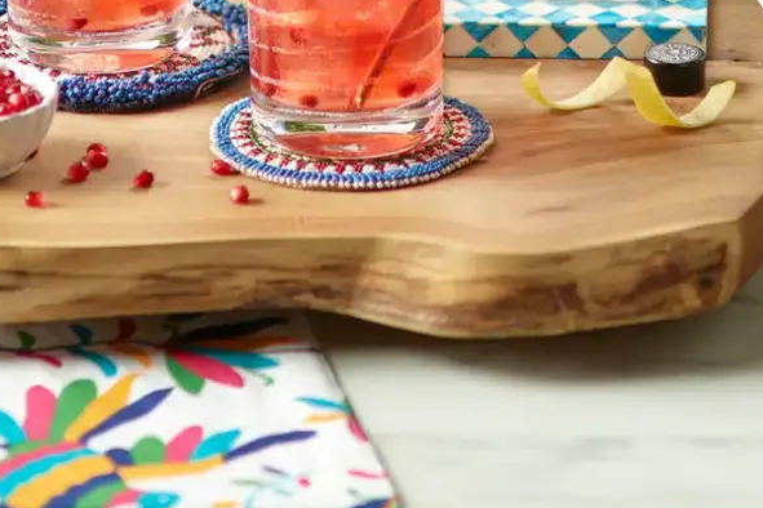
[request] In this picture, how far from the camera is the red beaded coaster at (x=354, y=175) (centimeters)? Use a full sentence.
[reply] The red beaded coaster at (x=354, y=175) has a depth from the camera of 115.4 cm.
